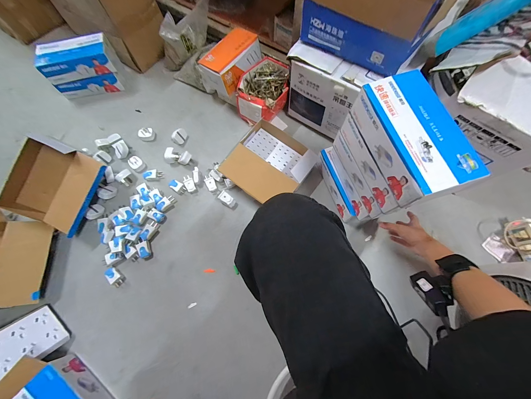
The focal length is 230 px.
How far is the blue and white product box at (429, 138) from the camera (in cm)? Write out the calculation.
Opposite edges: (385, 77), (446, 191)
True size ~ 22.9 cm
Apparent size = sqrt((446 - 385)**2 + (191 - 77)**2) = 129 px
Depth = focal length * true size / apparent size = 230 * 22.9 / 129 = 40.8 cm
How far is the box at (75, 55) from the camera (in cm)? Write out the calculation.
Opposite edges: (35, 68), (115, 52)
True size ~ 27.7 cm
Apparent size = sqrt((115 - 35)**2 + (68 - 52)**2) = 82 px
Depth = focal length * true size / apparent size = 230 * 27.7 / 82 = 77.7 cm
